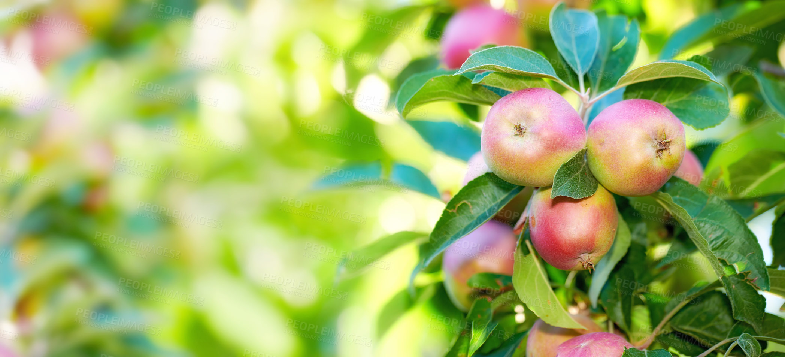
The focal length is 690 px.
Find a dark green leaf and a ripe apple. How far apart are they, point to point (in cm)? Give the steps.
Dark green leaf: at (466, 213), depth: about 49.6 cm
Ripe apple: at (530, 136), depth: about 44.3 cm
Gap across the image: about 6.3 cm
Depth gap = 49.6 - 44.3 = 5.3 cm
Straight-line distance = sqrt(gap across the image^2 + depth gap^2) = sqrt(6.3^2 + 5.3^2) = 8.2 cm
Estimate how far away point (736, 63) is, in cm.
65.5
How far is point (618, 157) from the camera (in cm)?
44.1
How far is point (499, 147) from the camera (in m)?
0.449
